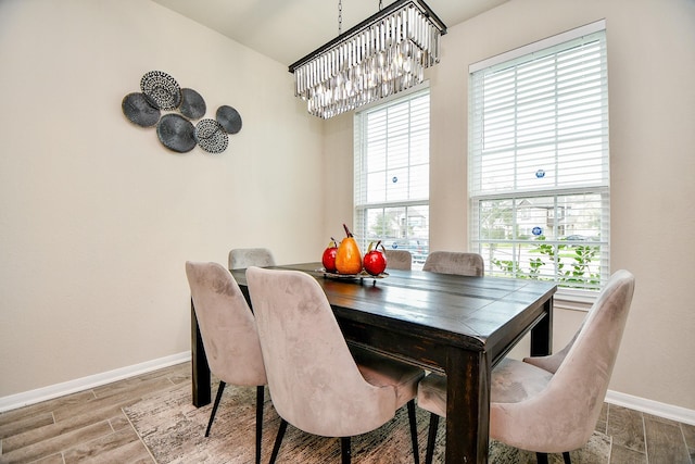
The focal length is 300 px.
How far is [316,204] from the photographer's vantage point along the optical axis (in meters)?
3.76

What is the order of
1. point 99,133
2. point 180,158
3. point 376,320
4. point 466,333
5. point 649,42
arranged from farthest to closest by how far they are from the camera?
point 180,158 > point 99,133 > point 649,42 > point 376,320 > point 466,333

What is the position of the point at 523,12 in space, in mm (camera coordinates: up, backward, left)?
(1673, -2312, -1346)

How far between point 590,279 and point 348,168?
247cm

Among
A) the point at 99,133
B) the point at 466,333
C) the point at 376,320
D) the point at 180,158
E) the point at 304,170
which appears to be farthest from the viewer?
the point at 304,170

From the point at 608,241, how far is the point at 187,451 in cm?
272

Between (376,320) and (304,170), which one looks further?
(304,170)

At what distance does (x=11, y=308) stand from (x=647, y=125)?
13.3 feet

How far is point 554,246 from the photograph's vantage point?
86.5 inches

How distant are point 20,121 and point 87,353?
5.19ft

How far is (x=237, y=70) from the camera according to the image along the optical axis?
2.98 m

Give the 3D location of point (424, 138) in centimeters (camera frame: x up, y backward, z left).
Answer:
(90, -293, -74)

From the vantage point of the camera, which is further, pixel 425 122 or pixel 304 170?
pixel 304 170

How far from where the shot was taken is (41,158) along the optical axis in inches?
77.5

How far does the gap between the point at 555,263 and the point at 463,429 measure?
183cm

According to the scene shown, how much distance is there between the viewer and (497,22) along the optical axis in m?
2.43

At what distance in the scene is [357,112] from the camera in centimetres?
345

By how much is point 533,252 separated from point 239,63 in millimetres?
3149

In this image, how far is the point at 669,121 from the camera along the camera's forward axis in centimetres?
179

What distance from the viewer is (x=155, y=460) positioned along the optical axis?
1408 millimetres

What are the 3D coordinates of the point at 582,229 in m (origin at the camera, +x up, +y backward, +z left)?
(0.02, -2.10, -1.63)

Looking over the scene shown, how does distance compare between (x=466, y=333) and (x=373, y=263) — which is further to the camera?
(x=373, y=263)

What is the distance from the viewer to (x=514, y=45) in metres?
2.36
